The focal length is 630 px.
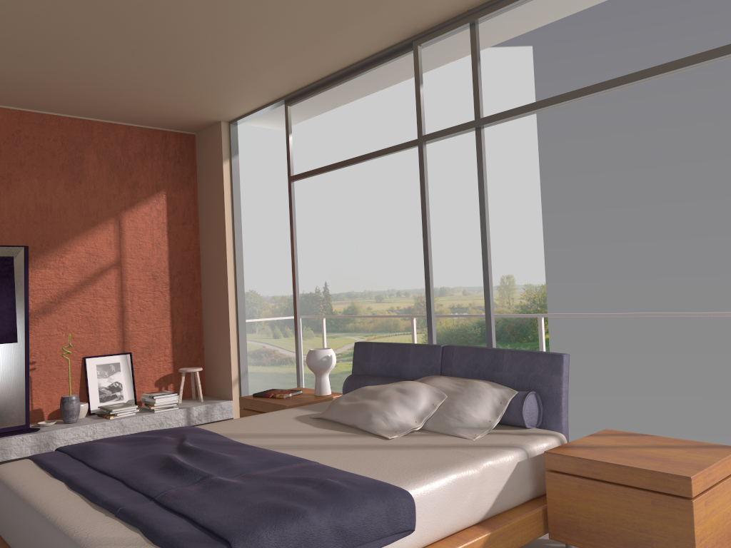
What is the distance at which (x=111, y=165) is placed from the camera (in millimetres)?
6360

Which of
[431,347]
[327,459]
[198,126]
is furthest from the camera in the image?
[198,126]

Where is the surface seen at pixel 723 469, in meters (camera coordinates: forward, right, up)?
(2.55, 1.44, -0.79)

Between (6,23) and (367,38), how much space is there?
2.40 m

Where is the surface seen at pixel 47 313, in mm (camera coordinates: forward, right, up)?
(5893, -2960, -369)

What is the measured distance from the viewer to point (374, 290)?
77.1 feet

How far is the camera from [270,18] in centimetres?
421

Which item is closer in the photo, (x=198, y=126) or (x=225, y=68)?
(x=225, y=68)

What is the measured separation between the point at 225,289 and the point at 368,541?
15.3 feet

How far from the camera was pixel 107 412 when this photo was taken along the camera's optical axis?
579 centimetres

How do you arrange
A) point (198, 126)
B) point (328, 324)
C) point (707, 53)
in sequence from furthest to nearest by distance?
point (328, 324) > point (198, 126) > point (707, 53)

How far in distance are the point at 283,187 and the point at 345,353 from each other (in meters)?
6.58

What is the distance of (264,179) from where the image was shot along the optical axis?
23492mm

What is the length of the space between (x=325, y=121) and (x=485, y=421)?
70.6 feet

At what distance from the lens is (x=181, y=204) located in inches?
269

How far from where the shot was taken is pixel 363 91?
5837 mm

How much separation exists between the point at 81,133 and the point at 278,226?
56.7ft

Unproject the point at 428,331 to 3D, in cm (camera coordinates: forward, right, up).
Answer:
(456, 46, -41)

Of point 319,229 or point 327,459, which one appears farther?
point 319,229

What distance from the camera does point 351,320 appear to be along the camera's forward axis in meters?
23.4

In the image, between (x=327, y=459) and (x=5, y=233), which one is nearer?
(x=327, y=459)

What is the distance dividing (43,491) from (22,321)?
3.27 metres

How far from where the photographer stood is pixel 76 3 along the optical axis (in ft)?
12.7
